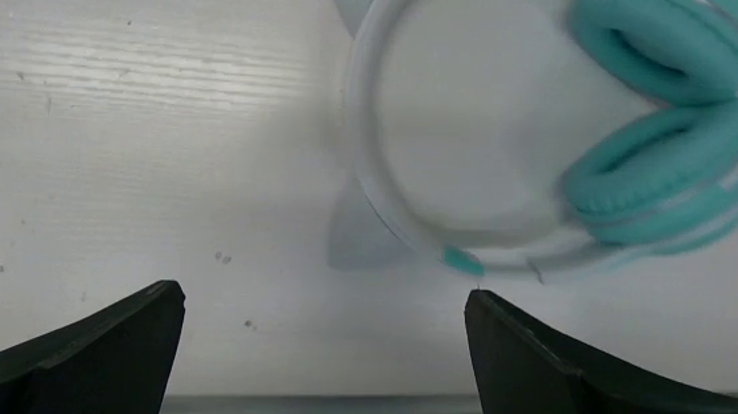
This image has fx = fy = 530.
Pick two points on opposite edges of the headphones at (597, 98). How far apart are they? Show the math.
Actual size ≈ 18.3 cm
Edges: (343, 98), (737, 98)
Size in the image = 737 − 343 = 394 px
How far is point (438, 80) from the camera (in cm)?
27.5
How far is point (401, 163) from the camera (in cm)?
28.3
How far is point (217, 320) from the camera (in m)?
0.291
